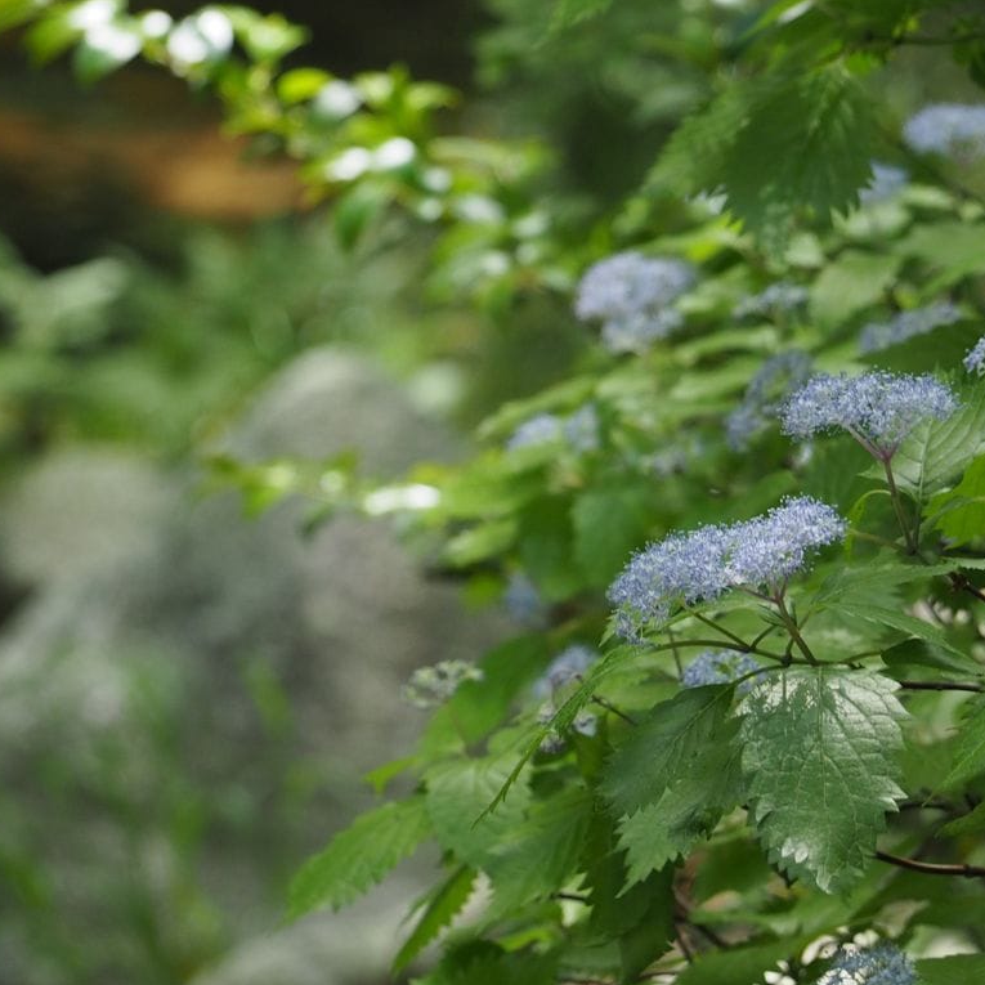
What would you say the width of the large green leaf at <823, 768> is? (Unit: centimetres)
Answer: Around 5 cm, I'd say.
